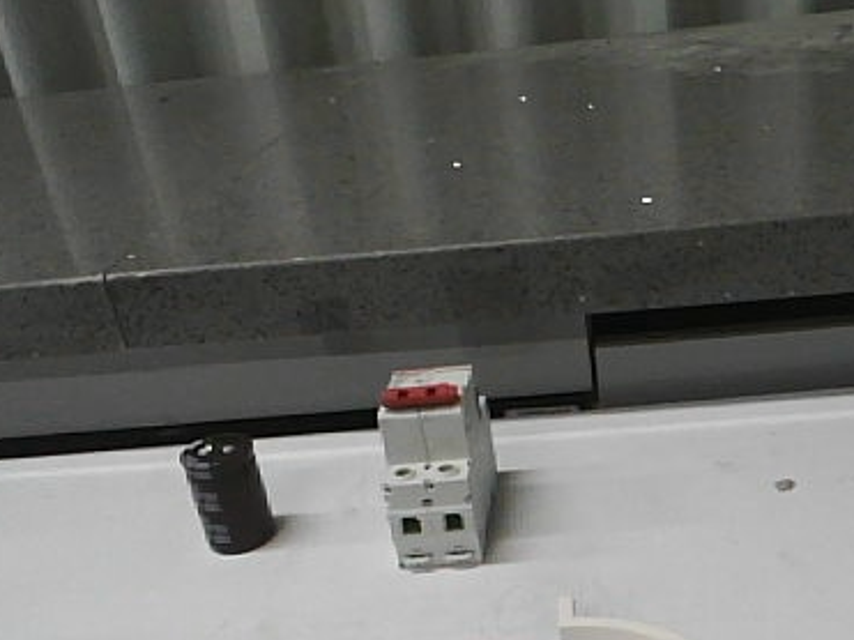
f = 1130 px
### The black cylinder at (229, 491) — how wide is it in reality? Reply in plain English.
To fit around the black cylinder at (229, 491), the fingers should spread 2.9 cm.

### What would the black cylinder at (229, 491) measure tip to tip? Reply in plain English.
The maximum extent of the black cylinder at (229, 491) is roughly 5.2 cm.

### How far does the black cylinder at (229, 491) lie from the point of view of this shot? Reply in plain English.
Seen from the camera, the black cylinder at (229, 491) lies at a depth of 48.7 cm.

